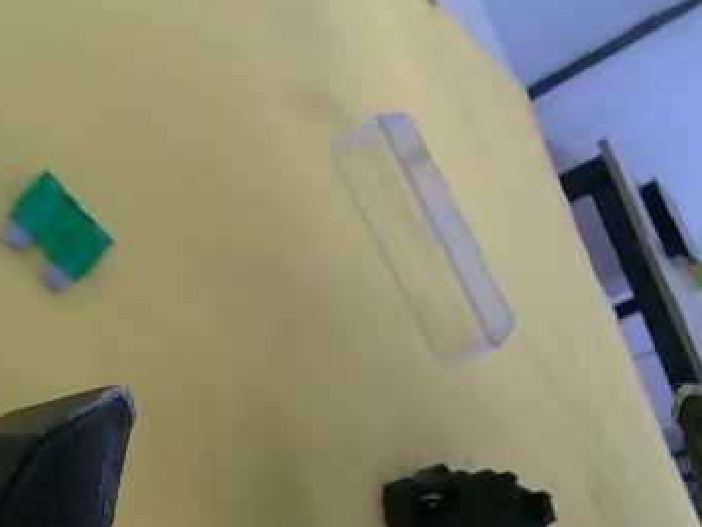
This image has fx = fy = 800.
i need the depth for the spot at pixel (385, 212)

approximately 29.8 cm

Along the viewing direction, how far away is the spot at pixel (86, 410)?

approximately 8.2 cm

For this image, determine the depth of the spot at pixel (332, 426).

approximately 20.0 cm

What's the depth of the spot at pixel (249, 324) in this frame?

approximately 19.2 cm

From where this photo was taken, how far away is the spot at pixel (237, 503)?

approximately 15.7 cm

